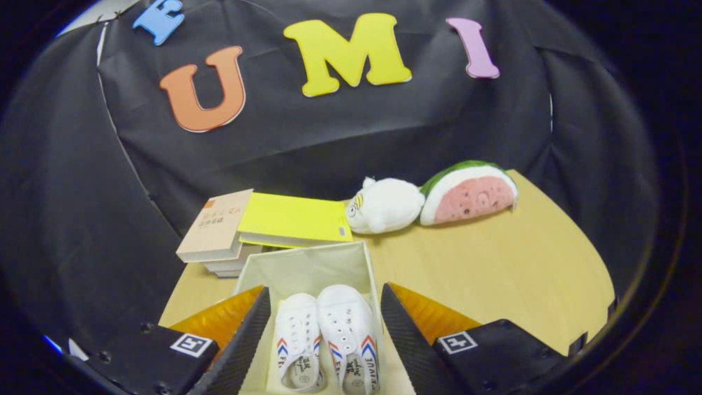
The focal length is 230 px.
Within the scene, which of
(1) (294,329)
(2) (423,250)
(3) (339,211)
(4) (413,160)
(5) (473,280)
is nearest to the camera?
(1) (294,329)

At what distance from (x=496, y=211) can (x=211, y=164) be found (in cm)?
89.7

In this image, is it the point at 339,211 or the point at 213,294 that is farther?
the point at 339,211

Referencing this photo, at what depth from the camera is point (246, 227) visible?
1.450ft

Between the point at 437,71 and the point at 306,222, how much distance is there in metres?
0.674

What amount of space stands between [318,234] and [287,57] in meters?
0.590

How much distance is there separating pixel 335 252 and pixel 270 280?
13.9 centimetres

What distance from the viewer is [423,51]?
1.794 ft

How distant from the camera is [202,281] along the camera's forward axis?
0.449 meters

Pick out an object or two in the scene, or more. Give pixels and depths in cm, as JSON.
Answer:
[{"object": "tan book", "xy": [215, 227], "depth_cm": 46.1}, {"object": "watermelon-slice plush", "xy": [469, 192], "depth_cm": 48.7}, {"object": "cream storage box", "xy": [301, 266], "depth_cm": 34.4}, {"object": "yellow book", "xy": [294, 218], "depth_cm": 51.8}, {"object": "wooden table", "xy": [500, 273], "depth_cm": 37.0}, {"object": "white plush toy", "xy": [384, 205], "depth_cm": 50.9}]

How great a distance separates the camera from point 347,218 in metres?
0.570

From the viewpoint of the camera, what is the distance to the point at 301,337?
0.869 feet

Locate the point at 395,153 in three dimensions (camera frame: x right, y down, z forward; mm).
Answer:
(149, -165, 725)

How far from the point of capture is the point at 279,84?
568 millimetres

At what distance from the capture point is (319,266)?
34.6 cm

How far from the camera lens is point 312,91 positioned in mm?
596

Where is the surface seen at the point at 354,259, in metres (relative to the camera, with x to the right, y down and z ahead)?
(0.006, 0.111, 0.339)

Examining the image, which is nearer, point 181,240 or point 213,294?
point 213,294
